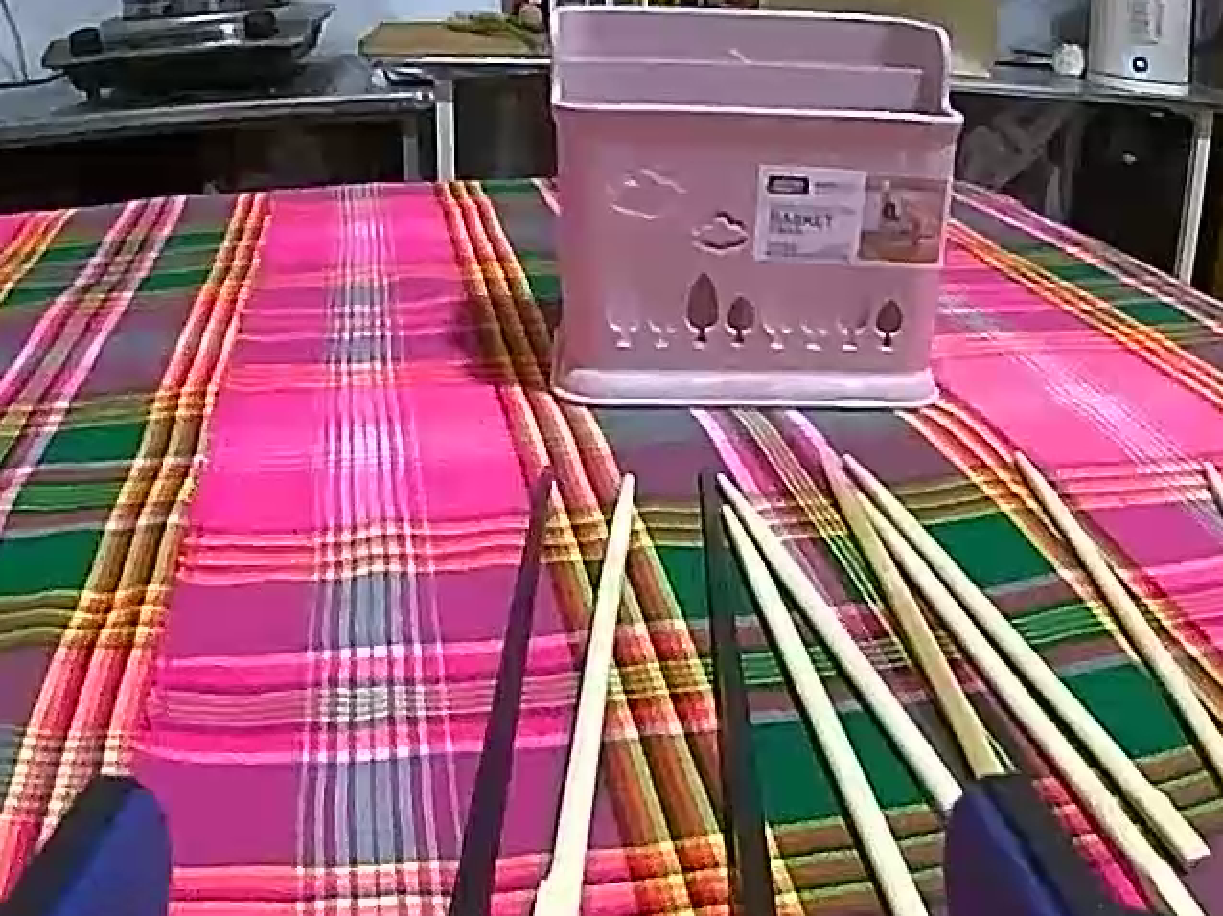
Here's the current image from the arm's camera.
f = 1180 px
Which side of the frame should the arm head for if it wants to touch the kettle: right or left?
=> Right.
If the camera turned toward the kettle and badly overshot, from which edge of the view would the kettle leave, right or left?
=> Left.
